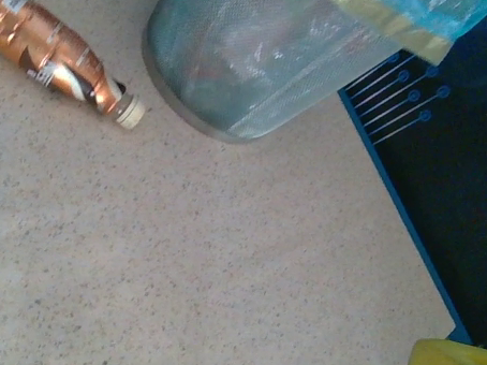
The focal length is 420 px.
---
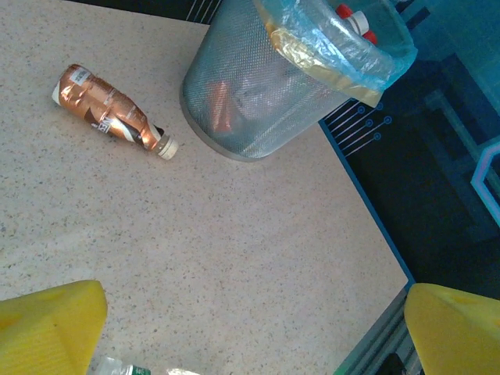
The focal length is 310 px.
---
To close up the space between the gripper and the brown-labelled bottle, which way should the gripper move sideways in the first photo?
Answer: Left
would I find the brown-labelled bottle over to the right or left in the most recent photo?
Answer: Left
